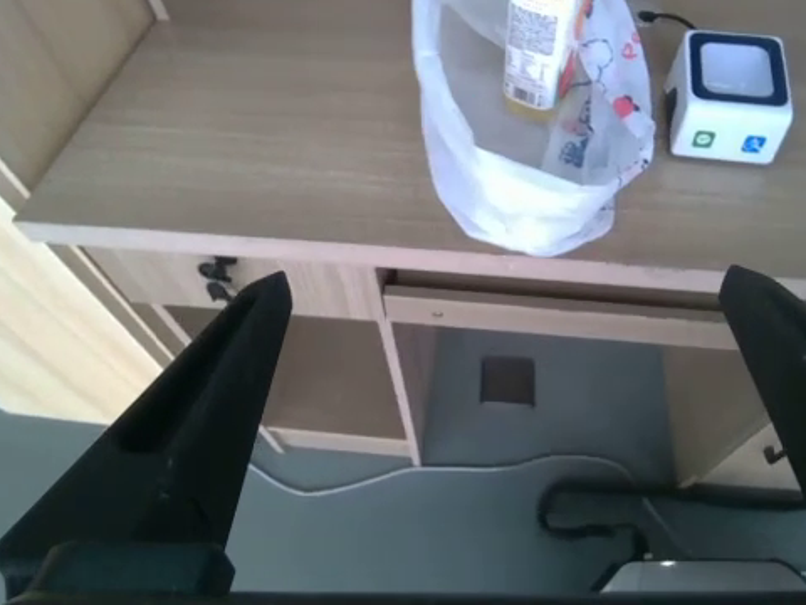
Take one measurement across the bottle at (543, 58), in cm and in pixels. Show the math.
True span: about 6.5 cm
Edge pixels: (506, 56), (575, 61)
Span in the image = sqrt((575 - 506)^2 + (61 - 56)^2) = 69 px
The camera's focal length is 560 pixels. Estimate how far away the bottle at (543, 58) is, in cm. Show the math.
Distance = focal length * true span / span in the image = 560 * 6.5 / 69 = 52.8 cm
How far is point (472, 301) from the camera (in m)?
0.562
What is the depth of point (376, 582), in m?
0.987
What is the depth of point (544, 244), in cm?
43.5
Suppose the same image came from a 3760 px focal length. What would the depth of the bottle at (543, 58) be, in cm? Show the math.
Distance = focal length * true span / span in the image = 3760 * 6.5 / 69 = 354.2 cm
